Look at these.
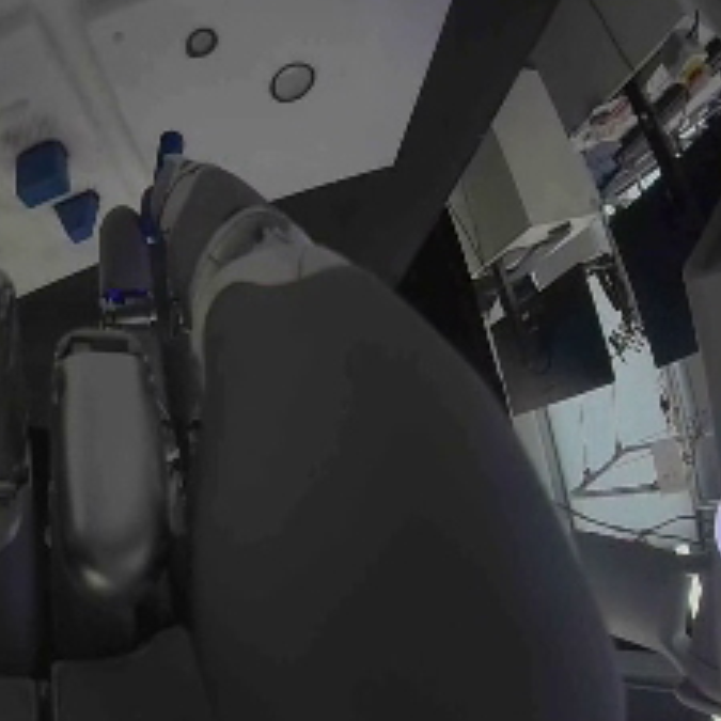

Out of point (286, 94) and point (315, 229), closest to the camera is point (286, 94).
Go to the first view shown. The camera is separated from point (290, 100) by 7.6 inches.
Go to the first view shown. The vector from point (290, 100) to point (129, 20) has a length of 3.5 inches.
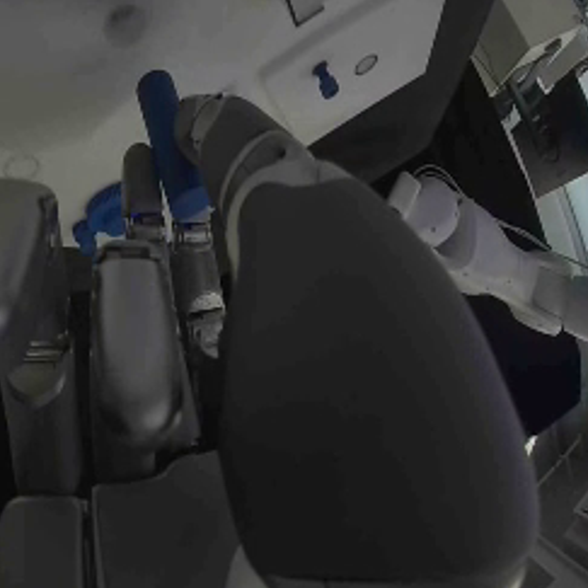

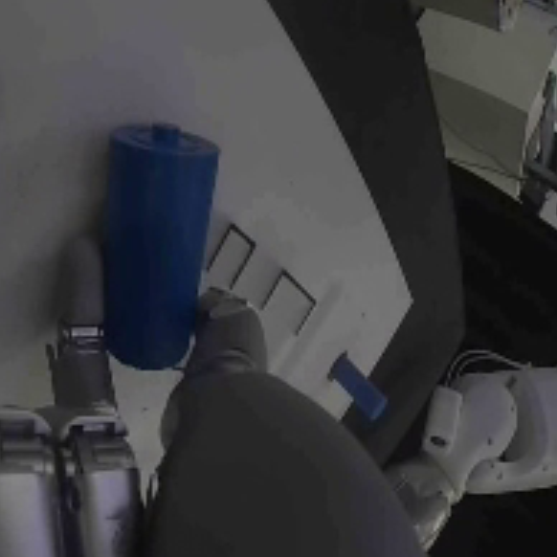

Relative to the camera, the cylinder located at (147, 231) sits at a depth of 4.1 inches.
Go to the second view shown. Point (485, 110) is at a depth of 46.7 inches.
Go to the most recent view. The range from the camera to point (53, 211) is 4.3 inches.
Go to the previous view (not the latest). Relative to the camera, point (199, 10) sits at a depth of 5.0 inches.
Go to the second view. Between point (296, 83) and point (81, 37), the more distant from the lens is point (296, 83).
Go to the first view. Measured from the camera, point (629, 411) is 112.1 inches away.
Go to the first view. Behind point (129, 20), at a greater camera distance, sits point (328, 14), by 1.6 inches.
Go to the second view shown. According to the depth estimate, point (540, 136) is 47.7 inches from the camera.
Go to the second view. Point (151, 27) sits 4.6 inches from the camera.
